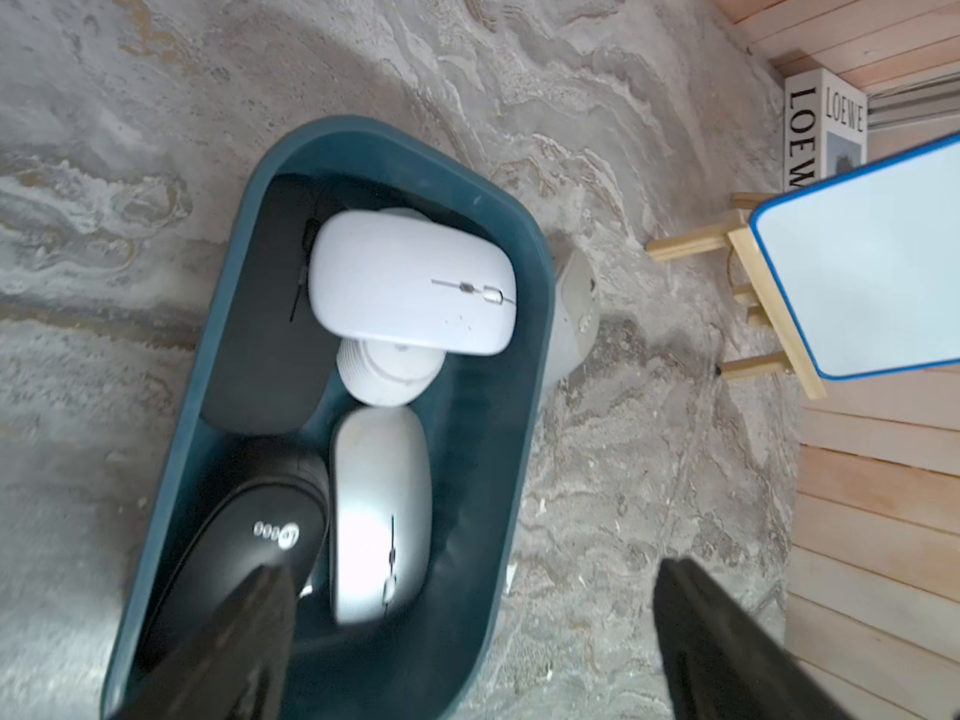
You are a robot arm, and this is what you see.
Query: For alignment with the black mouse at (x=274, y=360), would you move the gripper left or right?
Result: left
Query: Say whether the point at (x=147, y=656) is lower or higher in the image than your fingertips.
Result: lower
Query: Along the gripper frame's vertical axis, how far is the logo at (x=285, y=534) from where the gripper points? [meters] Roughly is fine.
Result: 0.10 meters down
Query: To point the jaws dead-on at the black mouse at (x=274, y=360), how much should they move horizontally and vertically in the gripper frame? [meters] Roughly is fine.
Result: 0.09 meters left / 0.04 meters down
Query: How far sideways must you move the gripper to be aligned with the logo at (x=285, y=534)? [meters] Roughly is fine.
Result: 0.08 meters left
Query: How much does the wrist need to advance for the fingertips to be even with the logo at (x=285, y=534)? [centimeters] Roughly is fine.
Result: 9 centimeters
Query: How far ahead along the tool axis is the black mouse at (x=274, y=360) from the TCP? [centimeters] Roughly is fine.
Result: 12 centimeters
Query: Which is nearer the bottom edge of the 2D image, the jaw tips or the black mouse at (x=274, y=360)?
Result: the jaw tips
